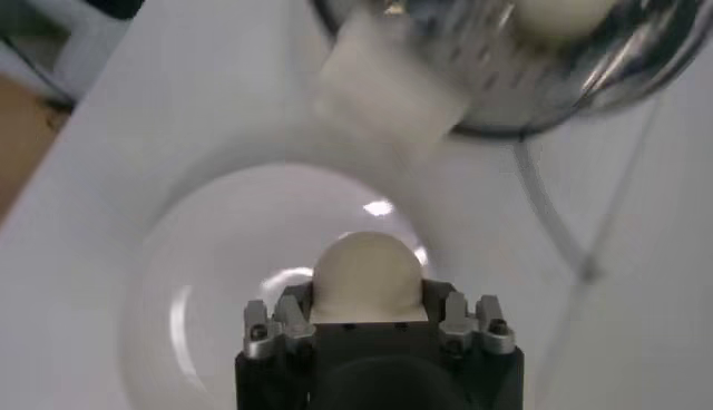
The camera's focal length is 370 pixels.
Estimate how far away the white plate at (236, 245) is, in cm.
35.0
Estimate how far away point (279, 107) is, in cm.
39.1
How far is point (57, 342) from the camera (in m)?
0.339
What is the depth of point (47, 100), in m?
0.835
